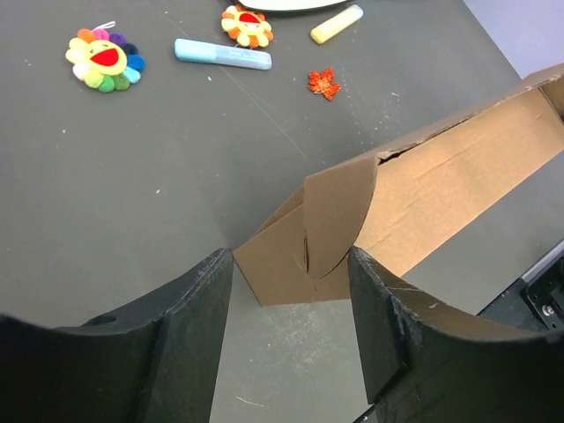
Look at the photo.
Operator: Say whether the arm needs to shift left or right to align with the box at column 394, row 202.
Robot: Right.
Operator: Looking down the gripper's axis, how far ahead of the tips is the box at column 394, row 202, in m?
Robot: Roughly 0.052 metres.
